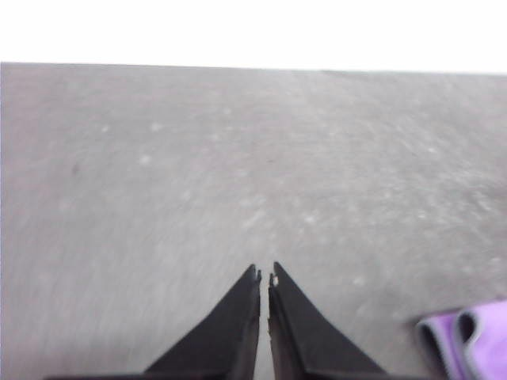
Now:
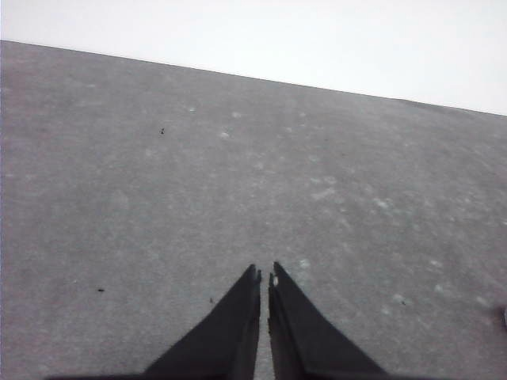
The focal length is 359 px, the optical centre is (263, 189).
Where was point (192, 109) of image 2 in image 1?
[105, 129]
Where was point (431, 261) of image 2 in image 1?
[354, 280]
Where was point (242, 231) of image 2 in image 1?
[174, 290]
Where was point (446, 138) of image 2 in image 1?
[370, 117]
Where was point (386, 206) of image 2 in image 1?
[313, 221]
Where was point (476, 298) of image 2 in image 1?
[393, 313]
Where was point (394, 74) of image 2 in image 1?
[317, 46]
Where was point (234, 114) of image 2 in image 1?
[153, 126]
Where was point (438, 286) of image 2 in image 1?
[360, 309]
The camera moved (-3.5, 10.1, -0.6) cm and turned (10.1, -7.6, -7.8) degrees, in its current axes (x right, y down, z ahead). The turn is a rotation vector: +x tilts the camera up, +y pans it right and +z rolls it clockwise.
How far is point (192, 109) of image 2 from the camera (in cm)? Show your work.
Same point in image 1: (105, 129)
Lens distortion: small
With the camera's turn undone = (105, 129) rotated by (-10.1, 7.6, 7.8) degrees = (166, 178)
Disparity in y = 178 − 109 = 69 px
Pixels from centre = 178 − 189 = -11 px
Depth = (focal length × move down − pixels from centre × move ahead) ÷ disparity = (359 × 10.1 − (-11) × (-0.6)) ÷ 69 = (3625.9 − 6.6) ÷ 69 = 3619.3 ÷ 69 = 52.5 cm
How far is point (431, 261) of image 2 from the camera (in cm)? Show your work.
Same point in image 1: (354, 280)
Lens distortion: small
With the camera's turn undone = (354, 280) rotated by (-10.1, 7.6, 7.8) degrees = (395, 374)
Disparity in y = 374 − 261 = 113 px
Pixels from centre = 374 − 189 = 185 px
Depth = (focal length × move down − pixels from centre × move ahead) ÷ disparity = (359 × 10.1 − 185 × (-0.6)) ÷ 113 = (3625.9 − (-111)) ÷ 113 = 3736.9 ÷ 113 = 33.1 cm
